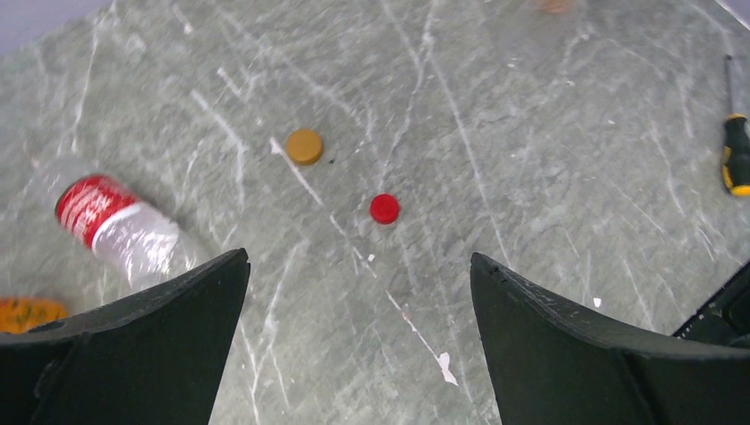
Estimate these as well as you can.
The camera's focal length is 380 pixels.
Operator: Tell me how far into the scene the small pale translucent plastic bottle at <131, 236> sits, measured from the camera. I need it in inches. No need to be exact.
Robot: Approximately 14 in.
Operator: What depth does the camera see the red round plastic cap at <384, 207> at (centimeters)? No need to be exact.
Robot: I'd say 41 cm.
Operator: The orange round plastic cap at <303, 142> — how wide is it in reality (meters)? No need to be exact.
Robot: My estimate is 0.04 m.
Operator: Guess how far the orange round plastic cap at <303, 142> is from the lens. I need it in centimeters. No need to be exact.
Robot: 42 cm or so.
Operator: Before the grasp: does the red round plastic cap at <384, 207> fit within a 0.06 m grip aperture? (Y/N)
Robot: Y
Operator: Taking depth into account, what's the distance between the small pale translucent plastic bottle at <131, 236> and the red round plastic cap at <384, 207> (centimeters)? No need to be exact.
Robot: Close to 24 cm.
